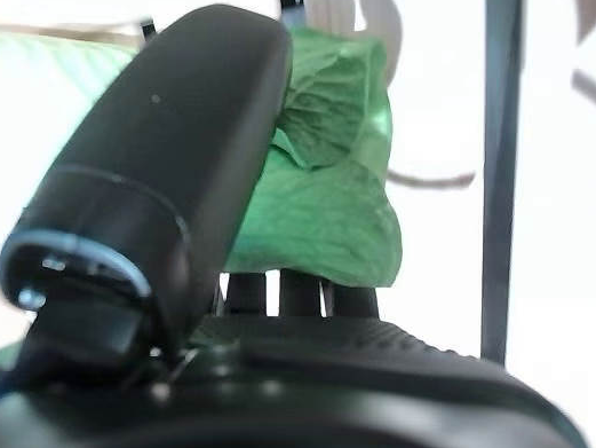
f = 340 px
1. Give the depth of pixel (44, 237) relative to the camera. In centimetres, please. Say it as you would aloud.
four centimetres
2. Tell me the distance from the viewpoint to pixel (103, 297). In centimetres, please. Say it as you would aloud.
five centimetres
3. distance from camera to pixel (192, 441), in centimetres? Say it as you would aloud.
four centimetres
4. Does pixel (38, 236) fall at a range of less than 2.7 centimetres from the camera? Answer yes or no.
no
5. How far does the camera sit from pixel (278, 437), in centimetres? Say it as you would aloud.
four centimetres
